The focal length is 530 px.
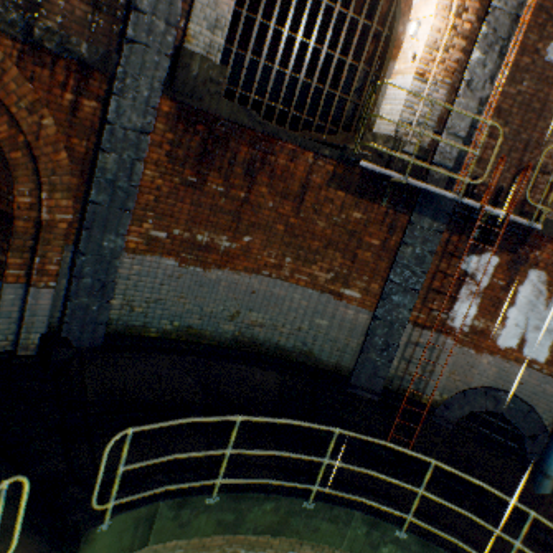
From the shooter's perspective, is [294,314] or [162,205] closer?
[162,205]

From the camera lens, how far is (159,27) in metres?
7.87

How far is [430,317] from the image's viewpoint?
10.2 m

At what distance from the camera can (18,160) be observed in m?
7.56

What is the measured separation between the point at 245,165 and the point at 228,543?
6.10 meters

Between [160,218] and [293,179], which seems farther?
[293,179]

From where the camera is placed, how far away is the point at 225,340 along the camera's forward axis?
1023 cm

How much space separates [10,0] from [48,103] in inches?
46.3

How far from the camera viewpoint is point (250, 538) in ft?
25.7

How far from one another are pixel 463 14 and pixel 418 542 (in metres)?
8.60

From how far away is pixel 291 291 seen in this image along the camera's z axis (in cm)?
1022

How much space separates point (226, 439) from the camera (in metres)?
8.37

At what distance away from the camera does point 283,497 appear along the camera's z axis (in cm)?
735

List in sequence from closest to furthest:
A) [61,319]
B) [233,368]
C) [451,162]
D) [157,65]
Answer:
[157,65], [61,319], [451,162], [233,368]

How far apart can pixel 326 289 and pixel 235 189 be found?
8.46 feet

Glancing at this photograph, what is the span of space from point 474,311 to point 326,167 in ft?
13.0

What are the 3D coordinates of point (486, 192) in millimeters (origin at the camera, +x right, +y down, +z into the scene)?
(3590, -1409, 8753)

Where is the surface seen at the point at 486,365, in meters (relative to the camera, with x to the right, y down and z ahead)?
(4.17, 1.78, 9.94)

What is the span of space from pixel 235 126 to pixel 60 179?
285 cm

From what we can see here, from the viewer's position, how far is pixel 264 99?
11.7m

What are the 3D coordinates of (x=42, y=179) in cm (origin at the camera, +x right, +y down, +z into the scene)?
(-312, -128, 770)

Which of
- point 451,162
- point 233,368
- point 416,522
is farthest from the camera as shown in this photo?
point 233,368

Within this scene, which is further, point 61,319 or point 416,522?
point 61,319
